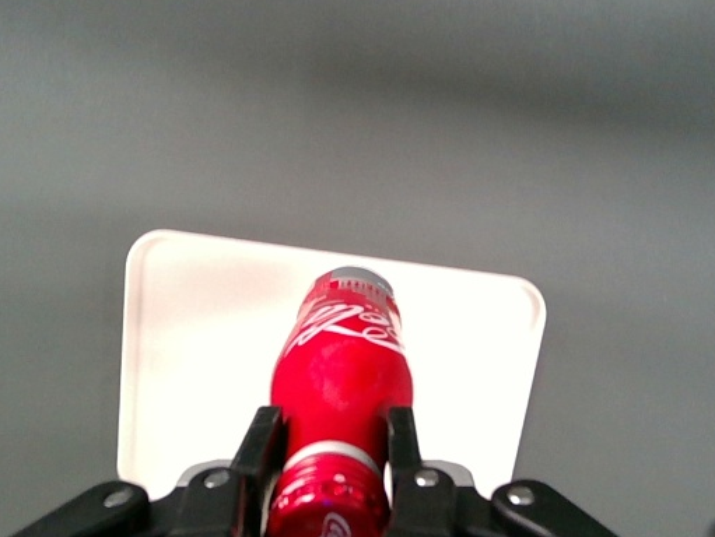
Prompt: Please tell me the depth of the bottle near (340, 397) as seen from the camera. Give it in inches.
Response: about 5.9 inches

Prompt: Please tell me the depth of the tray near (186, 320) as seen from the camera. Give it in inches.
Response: about 19.1 inches

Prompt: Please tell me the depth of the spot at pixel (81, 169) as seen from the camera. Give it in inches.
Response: about 17.8 inches

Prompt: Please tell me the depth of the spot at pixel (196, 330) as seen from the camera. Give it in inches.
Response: about 19.1 inches

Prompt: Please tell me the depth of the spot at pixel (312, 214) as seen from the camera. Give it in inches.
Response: about 18.3 inches

